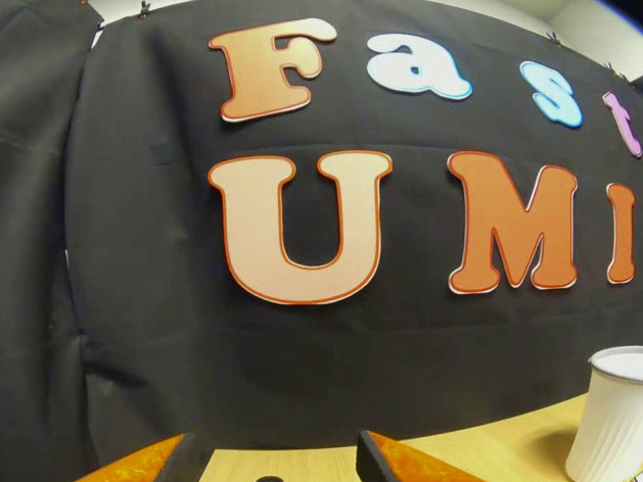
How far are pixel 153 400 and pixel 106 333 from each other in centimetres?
18.0

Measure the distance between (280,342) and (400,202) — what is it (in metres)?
0.38

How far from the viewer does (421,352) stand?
60.7 cm

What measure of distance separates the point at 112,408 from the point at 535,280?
943 mm

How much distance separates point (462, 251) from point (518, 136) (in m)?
0.36

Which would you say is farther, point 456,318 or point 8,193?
point 456,318

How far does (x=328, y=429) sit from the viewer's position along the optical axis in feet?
1.94

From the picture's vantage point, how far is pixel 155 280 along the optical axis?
0.55 metres

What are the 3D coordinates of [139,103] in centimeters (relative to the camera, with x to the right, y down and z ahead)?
(-37.7, -36.7, 58.4)

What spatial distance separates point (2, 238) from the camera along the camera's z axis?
0.33m

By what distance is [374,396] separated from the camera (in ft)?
1.96

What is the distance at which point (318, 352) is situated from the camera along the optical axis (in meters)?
0.59

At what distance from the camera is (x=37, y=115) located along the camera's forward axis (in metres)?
0.41

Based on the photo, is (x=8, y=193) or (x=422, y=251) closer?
(x=8, y=193)

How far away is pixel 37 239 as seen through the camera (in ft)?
1.33

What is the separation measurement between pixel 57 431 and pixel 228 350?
38.8 centimetres

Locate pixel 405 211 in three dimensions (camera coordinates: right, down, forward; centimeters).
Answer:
(16.1, -6.7, 61.3)

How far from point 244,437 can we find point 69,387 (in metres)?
0.39

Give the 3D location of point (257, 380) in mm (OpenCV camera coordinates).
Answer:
(-124, 312, 582)

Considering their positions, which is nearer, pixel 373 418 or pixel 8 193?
pixel 8 193

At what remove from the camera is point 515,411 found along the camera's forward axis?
629 mm
